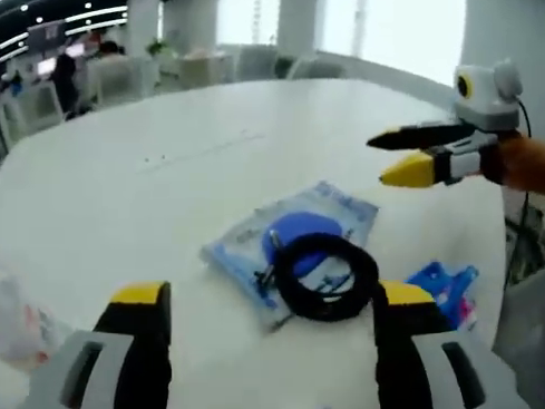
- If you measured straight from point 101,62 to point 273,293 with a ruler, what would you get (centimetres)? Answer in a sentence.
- Measured in 3D, the distance from point 101,62 to point 273,293 is 215 cm.
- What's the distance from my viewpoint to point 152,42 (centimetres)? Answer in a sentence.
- The camera sees point 152,42 at a depth of 248 cm.
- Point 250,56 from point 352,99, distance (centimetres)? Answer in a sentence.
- Between point 250,56 and point 352,99, the distance is 177 cm.
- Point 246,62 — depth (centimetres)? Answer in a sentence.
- Point 246,62 sits 223 cm from the camera.
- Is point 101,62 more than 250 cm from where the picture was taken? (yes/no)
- no
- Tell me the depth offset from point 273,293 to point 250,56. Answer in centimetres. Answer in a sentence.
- The extra depth of point 250,56 over point 273,293 is 199 cm.
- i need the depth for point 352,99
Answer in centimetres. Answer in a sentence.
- In camera coordinates, point 352,99 has a depth of 98 cm.
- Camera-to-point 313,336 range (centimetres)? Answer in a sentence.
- Point 313,336 lies at roughly 19 cm from the camera.
